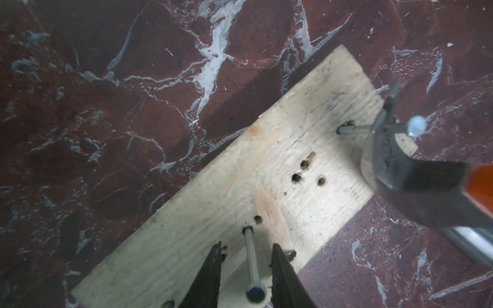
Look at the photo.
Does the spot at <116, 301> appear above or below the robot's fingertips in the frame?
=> In the frame, the spot at <116, 301> is below the robot's fingertips.
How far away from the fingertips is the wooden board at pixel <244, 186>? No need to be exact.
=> 3 centimetres, roughly.
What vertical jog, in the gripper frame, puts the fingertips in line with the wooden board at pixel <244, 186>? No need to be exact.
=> It's 3 centimetres up in the gripper's frame.
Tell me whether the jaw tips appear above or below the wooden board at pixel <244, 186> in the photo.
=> The jaw tips appear below the wooden board at pixel <244, 186> in the photo.
